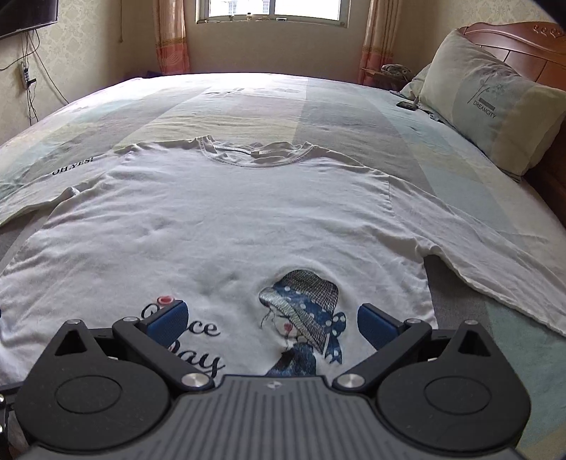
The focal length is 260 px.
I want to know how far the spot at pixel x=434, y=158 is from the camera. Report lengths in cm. 46.5 cm
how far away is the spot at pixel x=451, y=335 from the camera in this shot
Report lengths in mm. 76 mm
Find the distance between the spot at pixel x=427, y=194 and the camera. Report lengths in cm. 34.2 cm
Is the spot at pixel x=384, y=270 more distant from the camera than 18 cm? yes
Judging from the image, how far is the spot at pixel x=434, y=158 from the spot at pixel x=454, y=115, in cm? 43.9 cm
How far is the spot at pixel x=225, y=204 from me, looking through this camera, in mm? 303 mm
